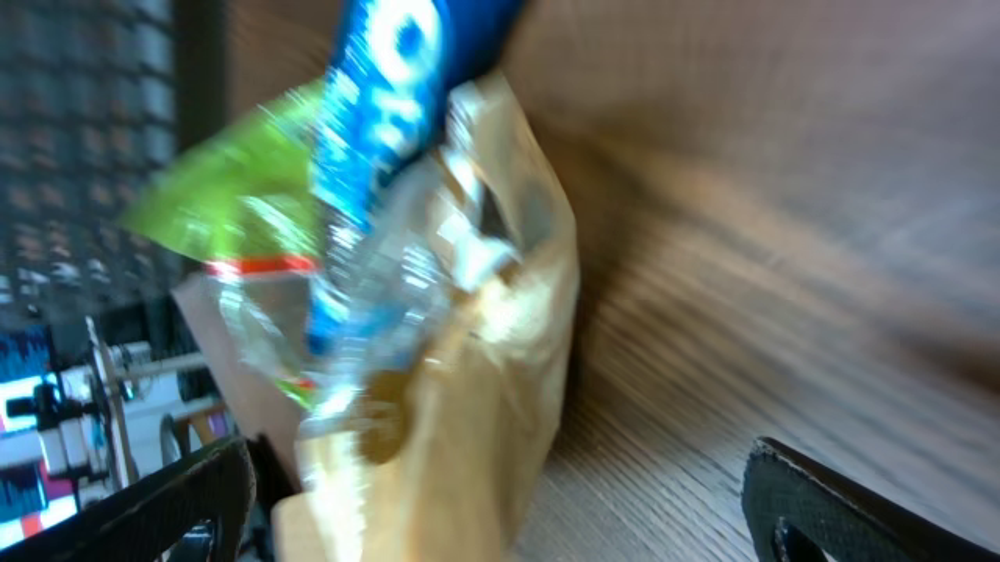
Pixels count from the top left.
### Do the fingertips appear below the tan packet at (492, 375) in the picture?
Yes.

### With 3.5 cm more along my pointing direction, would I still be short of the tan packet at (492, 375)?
Yes.

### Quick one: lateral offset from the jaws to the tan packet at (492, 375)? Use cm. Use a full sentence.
The left/right displacement of the tan packet at (492, 375) relative to the tool tip is 0.1 cm to the left.

